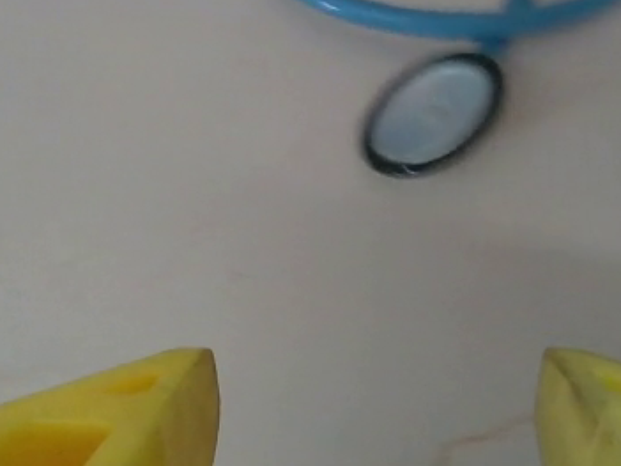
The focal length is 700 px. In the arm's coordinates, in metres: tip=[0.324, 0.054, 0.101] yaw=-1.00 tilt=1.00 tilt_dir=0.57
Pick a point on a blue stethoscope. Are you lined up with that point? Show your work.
Blue stethoscope: at (432, 110)
Going straight down, the gripper lands at: (378, 455)
Error right in the image ≈ 0.015 m
Error up in the image ≈ 0.092 m
Image right, in the arm's axes = (cos(yaw), sin(yaw)) = (cos(-1.00), sin(-1.00)) = (0.540, -0.841)
Image up, in the arm's axes = (-sin(yaw), cos(yaw)) = (0.841, 0.540)
Move = error right × image right + error up × image up = 0.015 × (0.540, -0.841) + 0.092 × (0.841, 0.540) = (0.085, 0.037) m
Target = tip + move = (0.324, 0.054) + (0.085, 0.037) = (0.409, 0.091) m
Length of the move = √(0.085² + 0.037²) = 0.093 m
Lined up (within 0.02 m)? 0.093 ≥ 0.02, so no
